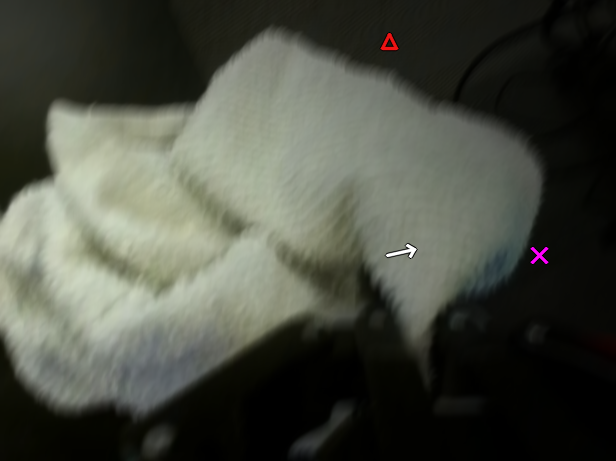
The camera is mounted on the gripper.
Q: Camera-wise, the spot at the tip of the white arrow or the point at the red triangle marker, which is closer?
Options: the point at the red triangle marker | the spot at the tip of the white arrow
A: the spot at the tip of the white arrow
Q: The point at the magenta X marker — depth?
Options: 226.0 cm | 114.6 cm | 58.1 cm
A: 114.6 cm
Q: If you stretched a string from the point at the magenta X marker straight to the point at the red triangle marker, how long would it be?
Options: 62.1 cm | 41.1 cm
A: 62.1 cm
